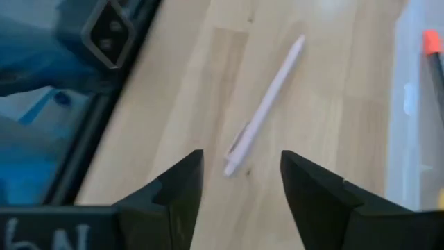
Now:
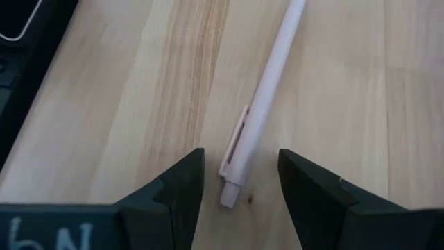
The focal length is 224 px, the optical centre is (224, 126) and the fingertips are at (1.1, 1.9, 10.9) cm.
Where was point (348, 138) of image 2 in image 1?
[313, 141]
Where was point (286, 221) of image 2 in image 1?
[273, 189]
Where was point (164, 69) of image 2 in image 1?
[201, 89]
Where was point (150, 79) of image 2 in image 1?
[191, 94]
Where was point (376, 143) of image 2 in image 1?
[330, 146]
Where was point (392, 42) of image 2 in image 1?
[351, 79]
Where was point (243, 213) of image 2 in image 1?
[242, 181]
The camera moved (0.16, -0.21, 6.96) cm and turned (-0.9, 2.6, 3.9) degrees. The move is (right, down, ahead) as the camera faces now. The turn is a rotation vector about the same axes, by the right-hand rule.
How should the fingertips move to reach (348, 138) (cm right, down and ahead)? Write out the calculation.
Same point in image 1: (313, 141)
Lens distortion: small
With the camera's turn undone = (313, 141) rotated by (0.9, -2.6, -3.9) degrees = (302, 132)
Parallax in x = 302 - 348 = -46 px
Pixels from centre = 302 - 224 = 78 px
Depth = (focal length × move right - pixels from centre × move ahead) / parallax = (224 × 0.16 - 78 × 6.96) / (-46) = (35.84 - 542.88) / (-46) = -507.04 / (-46) = 11.0 cm
Right of the camera = (x - centre x) × depth / focal length = (348 - 224) × 11.0 / 224 = 6.1 cm
Down from the camera = (y - centre y) × depth / focal length = (138 - 126) × 11.0 / 224 = 0.6 cm
Offset = (right, down, depth) - fingertips = (6.1, 0.6, 11.0) - (1.1, 1.9, 10.9) = (5.0, -1.3, 0.1) cm
Between the fingers? no
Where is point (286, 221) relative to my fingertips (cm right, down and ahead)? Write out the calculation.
Same point in image 1: (273, 189)
Lens distortion: small
With the camera's turn undone = (273, 189) rotated by (0.9, -2.6, -3.9) degrees = (266, 182)
Parallax in y = 182 - 221 = -39 px
Pixels from centre = 182 - 126 = 56 px
Depth = (focal length × move down - pixels from centre × move ahead) / parallax = (224 × (-0.21) - 56 × 6.96) / (-39) = (-47.04 - 389.76) / (-39) = -436.8 / (-39) = 11.2 cm
Right of the camera = (x - centre x) × depth / focal length = (286 - 224) × 11.2 / 224 = 3.1 cm
Down from the camera = (y - centre y) × depth / focal length = (221 - 126) × 11.2 / 224 = 4.8 cm
Offset = (right, down, depth) - fingertips = (3.1, 4.8, 11.2) - (1.1, 1.9, 10.9) = (2.0, 2.9, 0.3) cm
Between the fingers? no
